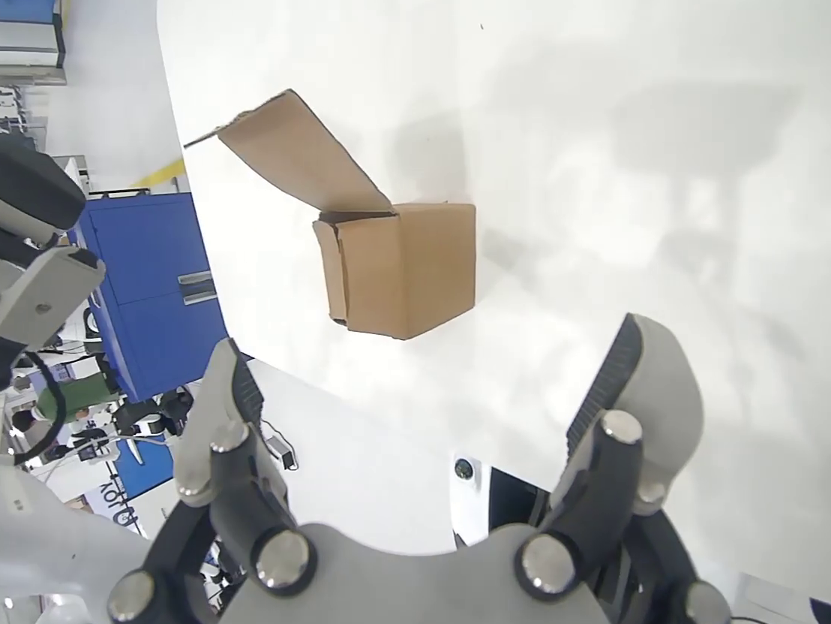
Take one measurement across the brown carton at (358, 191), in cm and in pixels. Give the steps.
Real span ≈ 15.4 cm
Endpoints: (296, 93), (441, 323)
Span in the image = √((441 - 296)² + (323 - 93)²) = 272 px
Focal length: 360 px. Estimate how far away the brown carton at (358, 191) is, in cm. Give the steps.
Distance = focal length · real span / span in the image = 360 · 15.4 / 272 = 20.4 cm
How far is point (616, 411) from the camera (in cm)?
7.6
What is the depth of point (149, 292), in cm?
109.9
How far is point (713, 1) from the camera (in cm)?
14.9
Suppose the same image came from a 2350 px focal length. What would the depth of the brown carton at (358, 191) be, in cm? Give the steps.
Distance = focal length · real span / span in the image = 2350 · 15.4 / 272 = 133.1 cm
